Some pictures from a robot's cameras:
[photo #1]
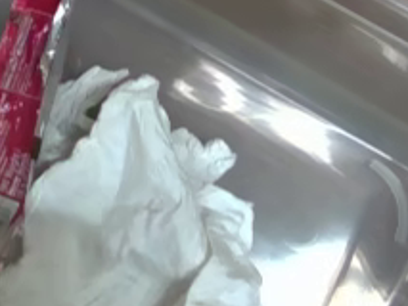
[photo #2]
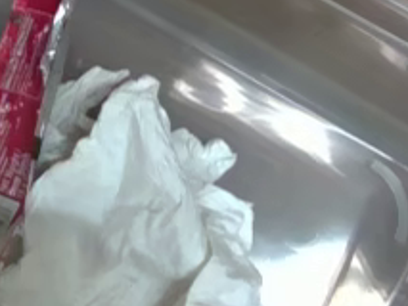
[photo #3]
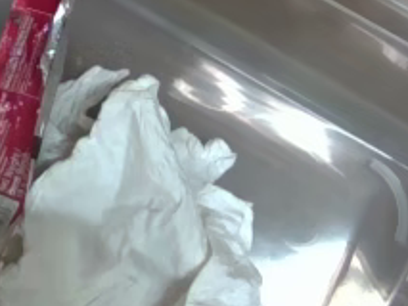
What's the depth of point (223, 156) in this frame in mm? 288
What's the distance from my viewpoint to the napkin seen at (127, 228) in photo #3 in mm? 264
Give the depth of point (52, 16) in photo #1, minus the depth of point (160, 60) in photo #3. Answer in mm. -51
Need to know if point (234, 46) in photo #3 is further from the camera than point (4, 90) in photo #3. yes
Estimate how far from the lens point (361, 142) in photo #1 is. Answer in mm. 324
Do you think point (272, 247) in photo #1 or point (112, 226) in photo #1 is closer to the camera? point (112, 226) in photo #1
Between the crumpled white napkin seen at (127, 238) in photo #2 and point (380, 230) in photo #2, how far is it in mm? 125
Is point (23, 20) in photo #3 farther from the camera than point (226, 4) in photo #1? no
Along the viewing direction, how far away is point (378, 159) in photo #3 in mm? 319
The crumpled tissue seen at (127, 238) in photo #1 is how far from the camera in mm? 265
